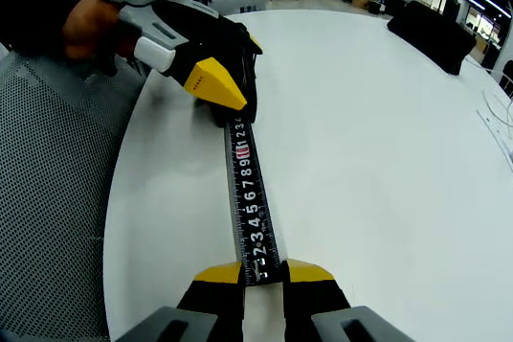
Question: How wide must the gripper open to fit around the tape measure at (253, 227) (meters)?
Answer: Around 0.024 meters, I'd say.

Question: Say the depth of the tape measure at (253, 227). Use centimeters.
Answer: About 12.8 centimeters from the camera.

